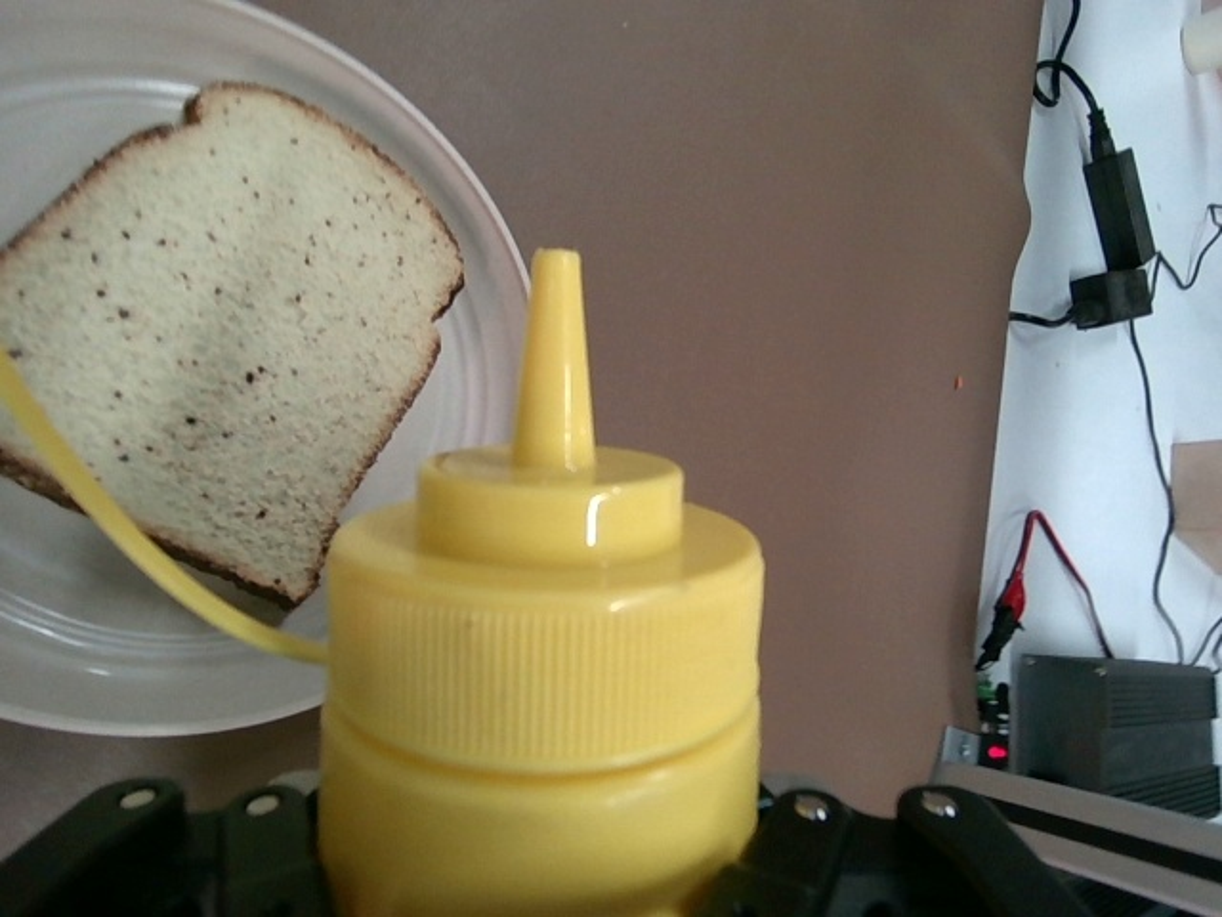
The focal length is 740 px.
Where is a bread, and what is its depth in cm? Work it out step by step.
Position in the image: (210, 323)
Endpoints: (115, 498), (322, 112)
Span in the image = √((322 - 115)² + (498 - 112)²) = 438 px
True span ≈ 12.6 cm
Distance = focal length × true span / span in the image = 740 × 12.6 / 438 = 21.3 cm
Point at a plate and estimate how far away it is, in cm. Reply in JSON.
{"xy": [115, 669], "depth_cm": 18.5}
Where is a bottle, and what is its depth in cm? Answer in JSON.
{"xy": [545, 650], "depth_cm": 7.7}
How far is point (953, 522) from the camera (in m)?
0.474
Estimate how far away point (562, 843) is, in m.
0.078
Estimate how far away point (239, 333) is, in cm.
20.4
